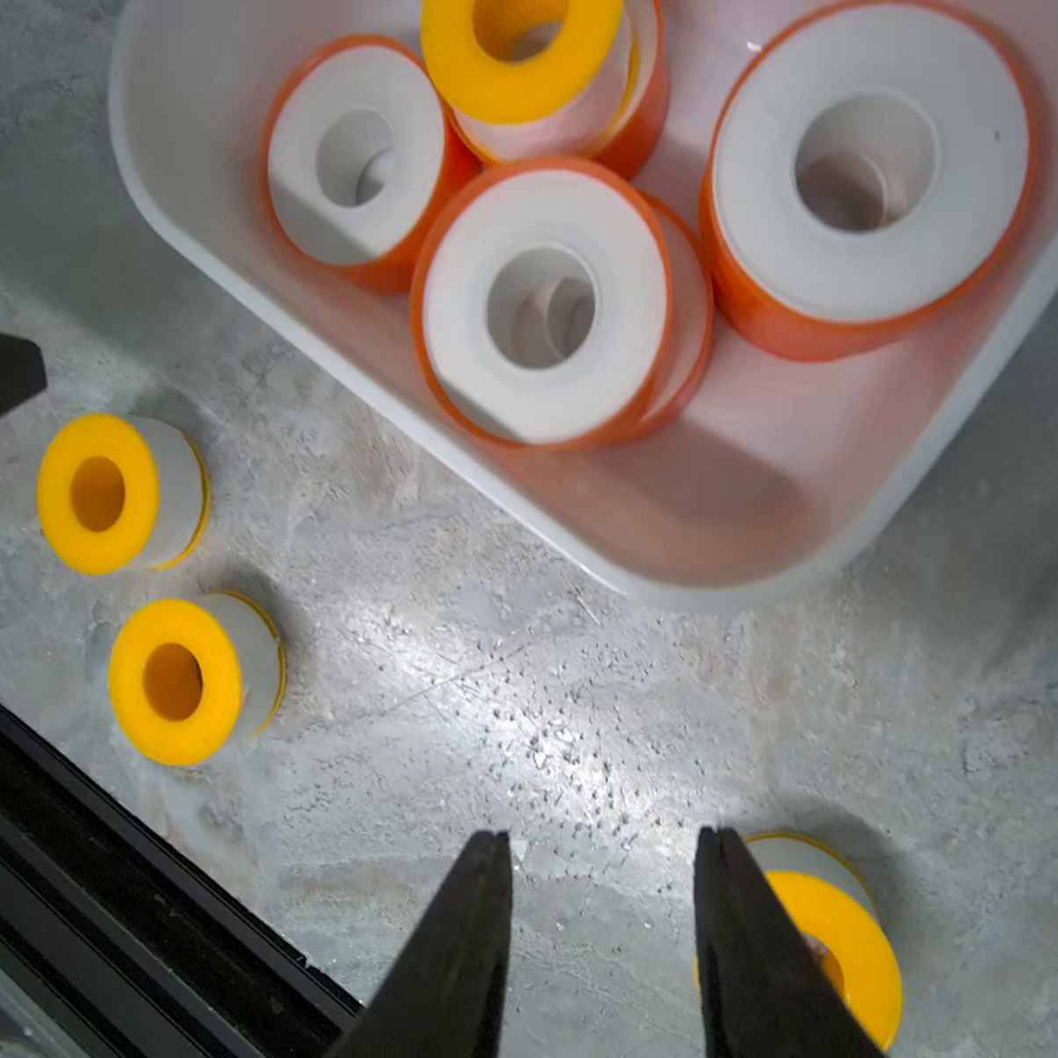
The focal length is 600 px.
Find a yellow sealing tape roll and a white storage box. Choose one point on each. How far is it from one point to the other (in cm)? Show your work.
Yellow sealing tape roll: pixel (498, 90), depth ≈ 16.5 cm
White storage box: pixel (710, 516), depth ≈ 19.5 cm
Offset in the image plane ≈ 12.7 cm
Depth offset = 19.5 - 16.5 = 3.0 cm
Distance = sqrt(offset in the image plane^2 + depth offset^2) = sqrt(12.7^2 + 3.0^2) = 13.0 cm
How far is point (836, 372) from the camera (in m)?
0.19
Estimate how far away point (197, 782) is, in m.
0.24
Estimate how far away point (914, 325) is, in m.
0.14
